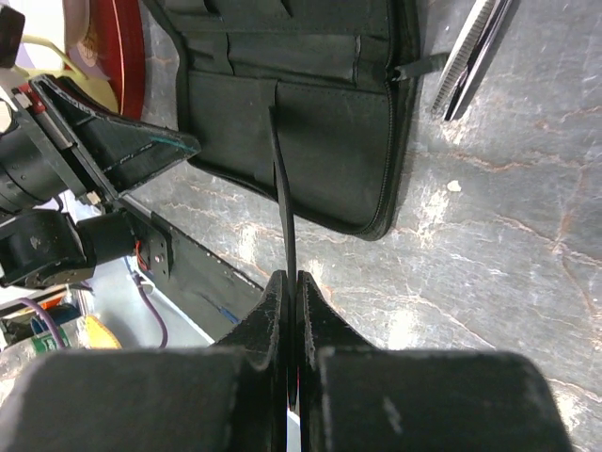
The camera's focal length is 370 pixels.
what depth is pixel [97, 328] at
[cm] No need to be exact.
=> Roughly 74 centimeters from the viewpoint.
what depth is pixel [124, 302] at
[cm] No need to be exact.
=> Roughly 65 centimeters from the viewpoint.
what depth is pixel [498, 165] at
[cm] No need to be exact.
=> Roughly 18 centimeters from the viewpoint.
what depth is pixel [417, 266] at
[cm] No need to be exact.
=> Roughly 23 centimeters from the viewpoint.
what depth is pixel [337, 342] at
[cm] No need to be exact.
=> Roughly 8 centimeters from the viewpoint.
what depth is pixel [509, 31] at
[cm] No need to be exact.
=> Roughly 16 centimeters from the viewpoint.
